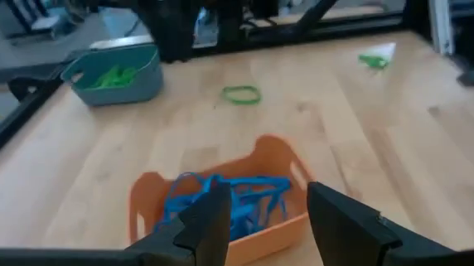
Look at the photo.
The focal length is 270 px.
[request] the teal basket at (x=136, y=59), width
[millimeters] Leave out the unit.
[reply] 154
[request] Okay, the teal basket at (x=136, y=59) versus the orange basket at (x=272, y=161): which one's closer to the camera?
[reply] orange basket
